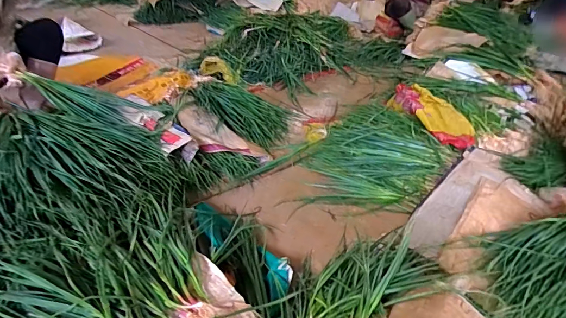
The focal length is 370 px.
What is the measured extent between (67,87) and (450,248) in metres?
1.72

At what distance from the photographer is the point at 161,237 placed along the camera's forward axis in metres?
0.94

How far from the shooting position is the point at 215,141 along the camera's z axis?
4.880 ft

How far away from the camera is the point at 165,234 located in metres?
0.95

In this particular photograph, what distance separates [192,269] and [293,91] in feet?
5.42

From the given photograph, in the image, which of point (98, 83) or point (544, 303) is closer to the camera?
point (544, 303)

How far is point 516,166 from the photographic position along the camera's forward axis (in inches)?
60.42

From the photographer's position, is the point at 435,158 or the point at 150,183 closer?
the point at 150,183

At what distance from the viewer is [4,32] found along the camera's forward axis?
2.09 meters

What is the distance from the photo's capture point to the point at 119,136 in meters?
1.30

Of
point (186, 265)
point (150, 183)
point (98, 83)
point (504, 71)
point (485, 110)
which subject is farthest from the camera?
point (98, 83)

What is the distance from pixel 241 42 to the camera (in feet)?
8.56

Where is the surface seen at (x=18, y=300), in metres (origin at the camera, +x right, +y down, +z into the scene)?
(-0.611, 0.326, 0.847)

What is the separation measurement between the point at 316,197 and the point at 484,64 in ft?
4.45

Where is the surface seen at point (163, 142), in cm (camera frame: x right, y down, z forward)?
(-44.6, -6.2, 136.7)

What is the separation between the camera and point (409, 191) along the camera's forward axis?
4.754 feet

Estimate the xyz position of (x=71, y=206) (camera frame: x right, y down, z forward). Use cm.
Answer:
(-60.7, 13.6, 105.4)

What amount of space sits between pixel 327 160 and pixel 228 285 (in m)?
0.87

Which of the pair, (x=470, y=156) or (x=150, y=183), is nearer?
(x=150, y=183)

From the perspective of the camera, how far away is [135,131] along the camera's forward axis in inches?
54.19

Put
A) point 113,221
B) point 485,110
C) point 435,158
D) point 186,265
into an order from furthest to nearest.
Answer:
point 485,110 → point 435,158 → point 113,221 → point 186,265

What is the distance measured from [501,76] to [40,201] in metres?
2.15

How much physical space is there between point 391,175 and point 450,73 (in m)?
0.93
